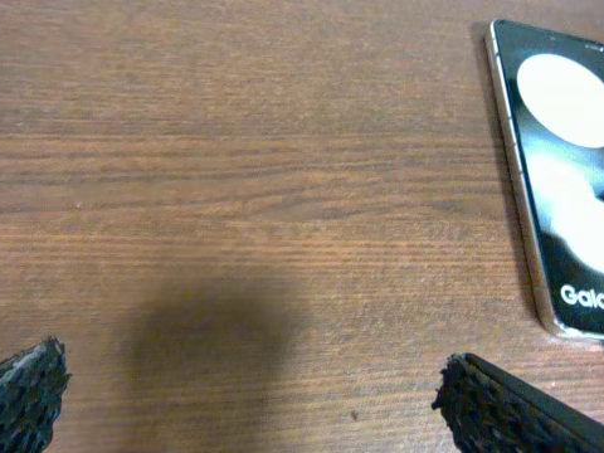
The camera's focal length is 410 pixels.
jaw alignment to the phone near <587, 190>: right 14.1 cm; up 0.9 cm
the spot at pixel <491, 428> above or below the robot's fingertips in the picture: below
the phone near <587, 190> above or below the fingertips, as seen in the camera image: above
